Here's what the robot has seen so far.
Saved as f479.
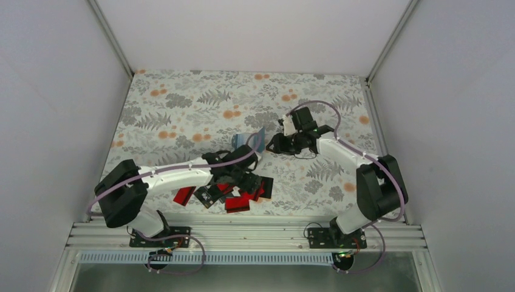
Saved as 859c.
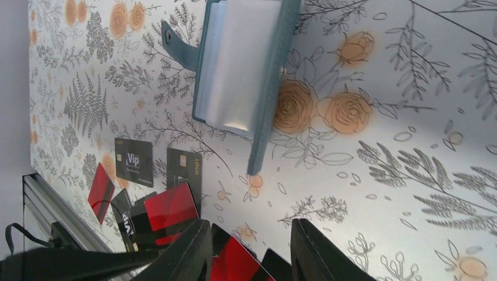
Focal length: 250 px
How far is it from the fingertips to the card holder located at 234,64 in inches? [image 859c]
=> 5.3 inches
